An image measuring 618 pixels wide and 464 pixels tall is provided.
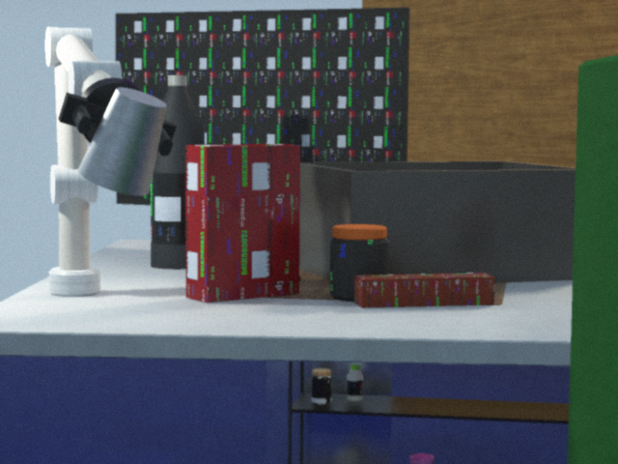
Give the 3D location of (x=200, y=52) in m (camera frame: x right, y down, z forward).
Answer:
(-0.197, -0.325, 2.422)

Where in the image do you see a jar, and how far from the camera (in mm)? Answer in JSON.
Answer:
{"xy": [355, 256], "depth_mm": 1800}

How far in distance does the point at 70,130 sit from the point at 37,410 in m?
3.538

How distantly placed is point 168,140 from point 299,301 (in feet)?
1.420

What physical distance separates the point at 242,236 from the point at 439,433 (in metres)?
3.214

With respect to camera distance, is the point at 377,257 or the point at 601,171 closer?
the point at 601,171

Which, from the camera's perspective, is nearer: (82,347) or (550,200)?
(82,347)

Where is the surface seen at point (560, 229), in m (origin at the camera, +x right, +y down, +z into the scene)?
(0.385, -0.004, 2.042)

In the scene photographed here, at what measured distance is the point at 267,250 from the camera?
184.2 cm

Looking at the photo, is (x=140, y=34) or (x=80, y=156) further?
(x=140, y=34)

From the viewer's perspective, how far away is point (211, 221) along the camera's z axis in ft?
5.856

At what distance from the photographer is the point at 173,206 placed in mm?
2143

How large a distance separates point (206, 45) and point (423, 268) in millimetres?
688

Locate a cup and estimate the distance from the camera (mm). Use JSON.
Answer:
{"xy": [126, 143], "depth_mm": 1405}

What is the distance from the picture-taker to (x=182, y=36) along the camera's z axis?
2.433 meters

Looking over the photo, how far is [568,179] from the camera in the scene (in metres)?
2.038

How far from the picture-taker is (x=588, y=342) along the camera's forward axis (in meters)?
0.933

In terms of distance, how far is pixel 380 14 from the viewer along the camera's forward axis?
2284 mm

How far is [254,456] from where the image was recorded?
4.551m
